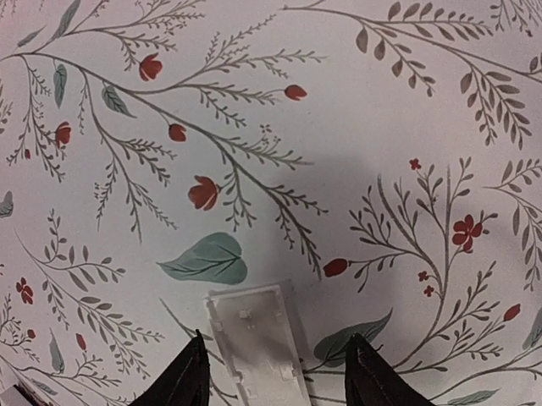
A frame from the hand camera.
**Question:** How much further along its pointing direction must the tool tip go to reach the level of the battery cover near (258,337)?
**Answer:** 0.7 cm

